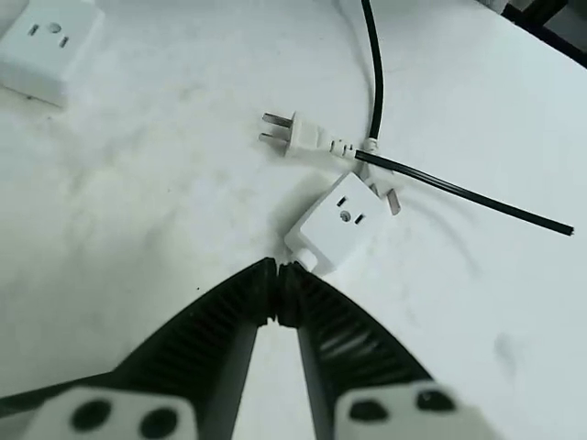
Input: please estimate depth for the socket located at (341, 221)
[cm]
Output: 19.3 cm
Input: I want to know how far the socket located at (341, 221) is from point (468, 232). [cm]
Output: 10.3 cm
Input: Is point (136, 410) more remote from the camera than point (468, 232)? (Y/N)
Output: N
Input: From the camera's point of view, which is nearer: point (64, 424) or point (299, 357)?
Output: point (64, 424)
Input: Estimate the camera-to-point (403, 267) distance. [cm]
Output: 22.2 cm
